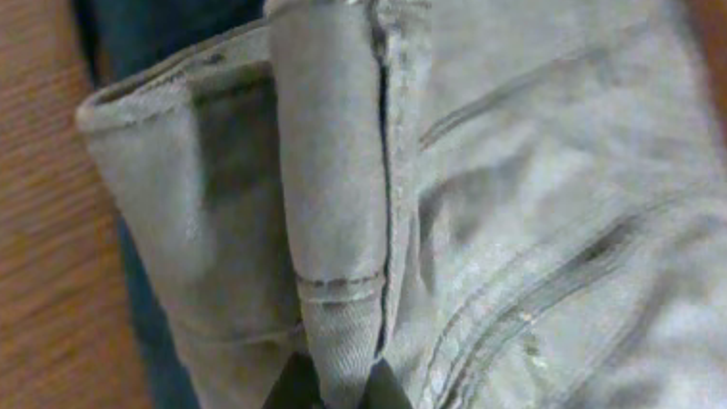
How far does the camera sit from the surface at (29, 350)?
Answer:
Roughly 0.158 metres from the viewpoint.
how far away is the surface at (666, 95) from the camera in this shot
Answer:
The depth is 0.305 metres.
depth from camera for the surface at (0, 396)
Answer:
It's about 0.154 metres away.
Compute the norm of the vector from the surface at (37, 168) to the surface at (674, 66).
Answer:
Just about 0.286 metres.
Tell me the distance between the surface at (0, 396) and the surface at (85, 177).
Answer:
Close to 0.059 metres.
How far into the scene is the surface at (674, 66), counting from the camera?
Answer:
0.307 metres or so.
